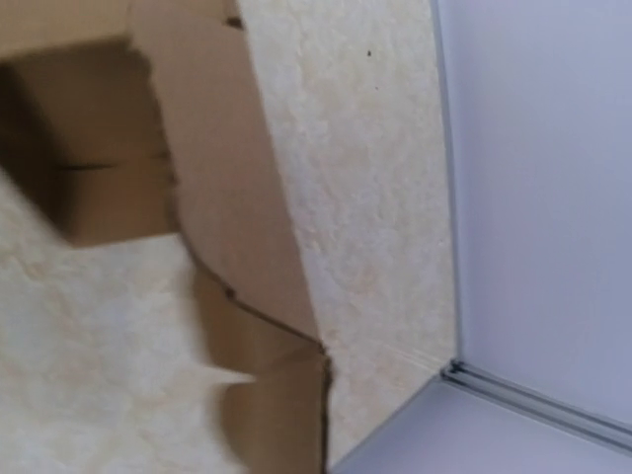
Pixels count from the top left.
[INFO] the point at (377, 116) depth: 52.1 centimetres.
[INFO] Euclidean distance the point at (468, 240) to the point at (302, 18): 39.8 centimetres.
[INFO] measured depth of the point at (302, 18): 43.2 centimetres.
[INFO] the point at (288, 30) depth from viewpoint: 42.3 centimetres.
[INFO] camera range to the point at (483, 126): 60.8 centimetres.
